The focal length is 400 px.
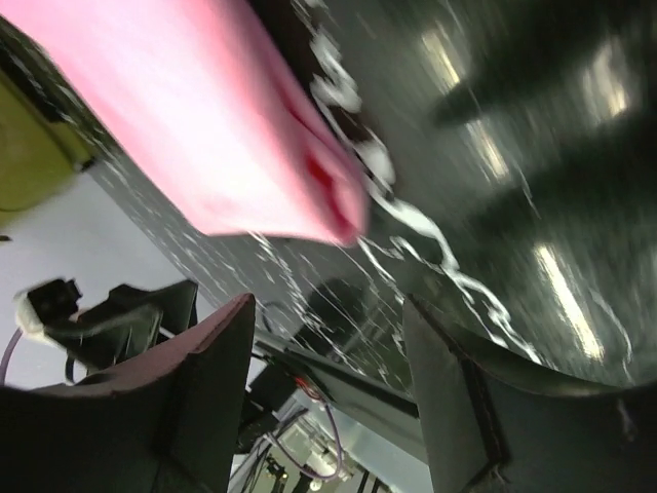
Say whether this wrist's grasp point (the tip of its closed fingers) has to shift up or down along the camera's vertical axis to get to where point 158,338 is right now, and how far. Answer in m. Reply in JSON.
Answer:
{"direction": "down", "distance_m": 0.059}

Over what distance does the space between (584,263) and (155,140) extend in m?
0.25

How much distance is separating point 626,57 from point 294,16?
0.312ft

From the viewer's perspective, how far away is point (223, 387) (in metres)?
0.11

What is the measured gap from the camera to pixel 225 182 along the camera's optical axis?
0.21 m

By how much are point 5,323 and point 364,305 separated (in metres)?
0.74

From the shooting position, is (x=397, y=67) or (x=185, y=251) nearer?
(x=397, y=67)

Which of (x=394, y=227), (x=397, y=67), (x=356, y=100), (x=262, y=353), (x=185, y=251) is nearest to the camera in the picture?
(x=397, y=67)

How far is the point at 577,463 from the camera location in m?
0.05

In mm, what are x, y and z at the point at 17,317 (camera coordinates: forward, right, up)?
(392, -310, -66)

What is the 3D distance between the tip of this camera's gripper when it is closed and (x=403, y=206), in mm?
49

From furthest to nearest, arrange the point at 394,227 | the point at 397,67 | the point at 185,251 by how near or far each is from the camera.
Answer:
1. the point at 185,251
2. the point at 394,227
3. the point at 397,67

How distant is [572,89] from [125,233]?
2.711ft

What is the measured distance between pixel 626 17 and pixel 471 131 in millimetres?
44

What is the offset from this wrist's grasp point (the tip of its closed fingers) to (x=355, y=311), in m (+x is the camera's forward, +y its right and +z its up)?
(0.130, 0.018, -0.023)

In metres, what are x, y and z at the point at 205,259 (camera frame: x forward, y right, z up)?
(0.521, -0.164, -0.011)

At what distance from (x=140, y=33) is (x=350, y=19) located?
0.10 m

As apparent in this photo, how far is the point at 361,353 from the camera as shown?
340 mm

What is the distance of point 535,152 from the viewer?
0.11 meters

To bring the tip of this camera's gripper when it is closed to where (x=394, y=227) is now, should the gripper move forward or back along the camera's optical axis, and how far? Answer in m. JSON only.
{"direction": "forward", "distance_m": 0.026}

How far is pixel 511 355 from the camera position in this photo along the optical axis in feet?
0.29

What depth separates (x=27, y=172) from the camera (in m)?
0.51

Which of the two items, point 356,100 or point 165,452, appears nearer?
point 165,452

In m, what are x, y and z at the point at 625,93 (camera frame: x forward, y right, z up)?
(0.083, 0.061, 0.033)

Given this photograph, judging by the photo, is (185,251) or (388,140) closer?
(388,140)

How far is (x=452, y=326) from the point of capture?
0.11 m

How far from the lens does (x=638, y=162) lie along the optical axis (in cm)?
9.0
